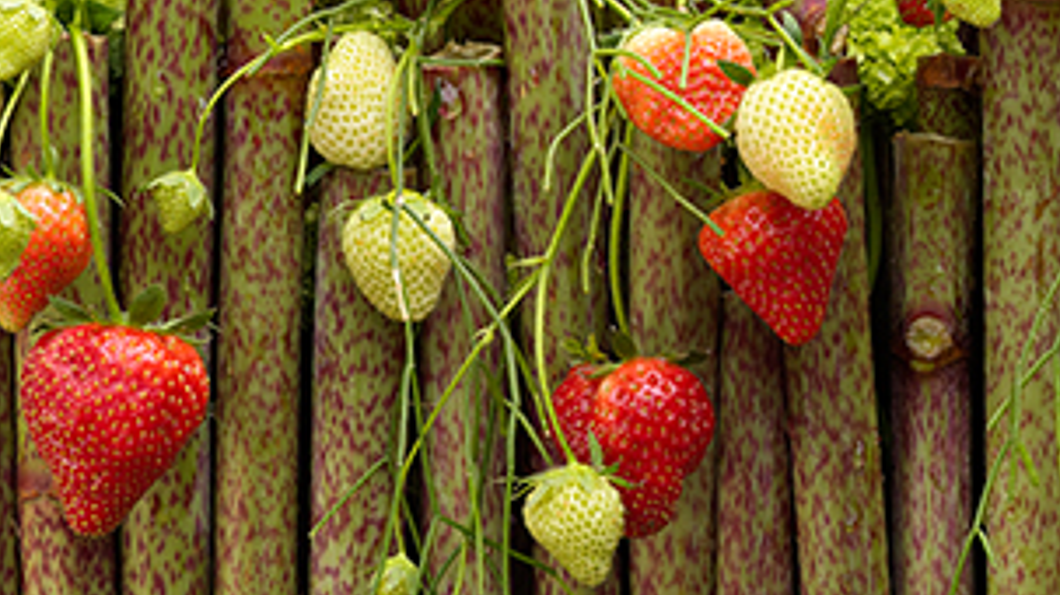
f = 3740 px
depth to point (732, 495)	25 in
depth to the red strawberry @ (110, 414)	24 in
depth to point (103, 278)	24 in
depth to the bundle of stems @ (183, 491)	25 in
